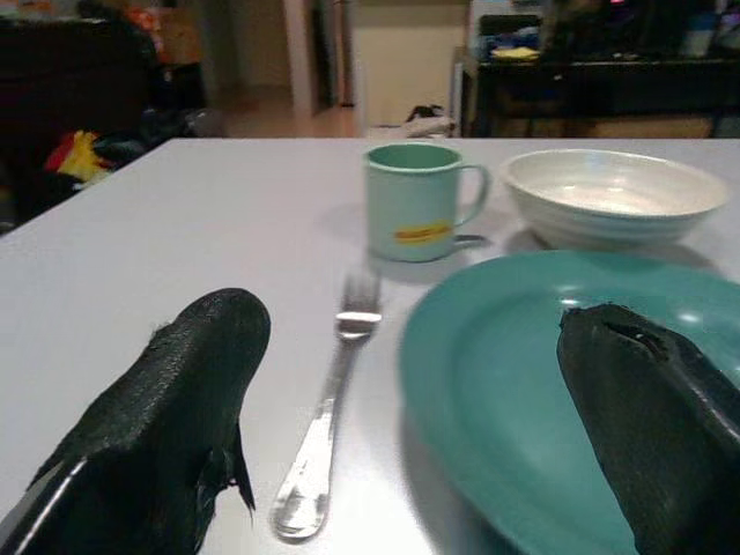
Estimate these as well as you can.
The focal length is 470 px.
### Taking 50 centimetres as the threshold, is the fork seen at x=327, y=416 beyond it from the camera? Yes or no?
no

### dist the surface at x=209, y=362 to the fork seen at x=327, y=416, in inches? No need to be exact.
6 inches

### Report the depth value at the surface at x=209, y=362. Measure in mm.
73 millimetres

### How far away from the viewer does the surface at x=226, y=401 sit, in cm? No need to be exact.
8 centimetres

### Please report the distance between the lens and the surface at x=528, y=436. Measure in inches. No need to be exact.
8 inches

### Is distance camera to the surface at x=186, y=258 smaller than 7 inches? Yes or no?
no

